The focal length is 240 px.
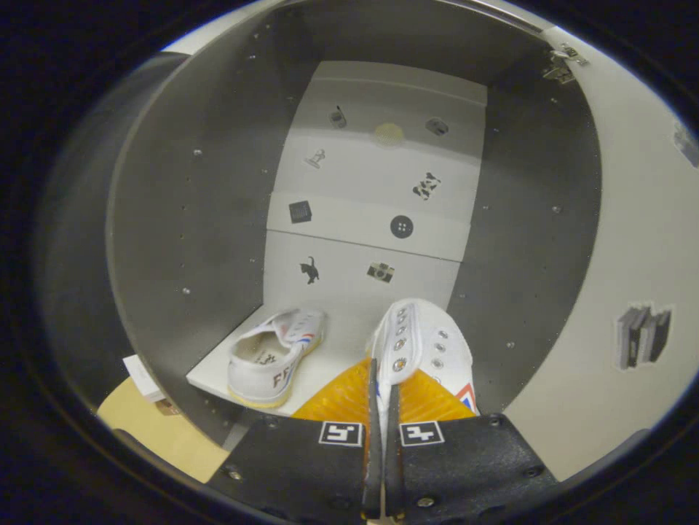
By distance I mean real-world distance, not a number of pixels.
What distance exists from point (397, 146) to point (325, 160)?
12.3 centimetres

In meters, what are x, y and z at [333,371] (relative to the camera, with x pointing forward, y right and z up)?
(0.273, -0.024, -0.157)

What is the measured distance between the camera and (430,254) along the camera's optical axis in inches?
14.83

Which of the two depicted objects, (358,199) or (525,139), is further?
(358,199)

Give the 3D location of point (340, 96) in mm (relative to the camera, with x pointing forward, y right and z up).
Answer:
(337, -30, 350)

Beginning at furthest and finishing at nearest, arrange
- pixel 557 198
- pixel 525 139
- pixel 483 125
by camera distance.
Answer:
pixel 483 125 > pixel 525 139 > pixel 557 198

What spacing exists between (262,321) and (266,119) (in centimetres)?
36.3

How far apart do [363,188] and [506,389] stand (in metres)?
0.369

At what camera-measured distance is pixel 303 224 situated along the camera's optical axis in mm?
390

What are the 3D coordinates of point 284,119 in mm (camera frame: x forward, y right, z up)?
(321, -118, 274)

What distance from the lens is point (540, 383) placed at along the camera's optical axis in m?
0.115

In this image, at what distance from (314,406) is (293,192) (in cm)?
36.6

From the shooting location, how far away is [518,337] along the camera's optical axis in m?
0.174

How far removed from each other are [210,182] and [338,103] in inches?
11.35

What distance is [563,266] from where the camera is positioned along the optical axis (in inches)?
5.20

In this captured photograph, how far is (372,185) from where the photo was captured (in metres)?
0.367

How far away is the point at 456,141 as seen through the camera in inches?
13.15

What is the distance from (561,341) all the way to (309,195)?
395mm

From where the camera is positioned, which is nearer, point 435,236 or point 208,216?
point 208,216

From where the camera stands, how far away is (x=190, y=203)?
198mm

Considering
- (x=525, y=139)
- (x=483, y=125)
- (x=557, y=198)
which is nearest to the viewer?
(x=557, y=198)

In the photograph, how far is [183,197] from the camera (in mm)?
185

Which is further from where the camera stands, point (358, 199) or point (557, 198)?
point (358, 199)
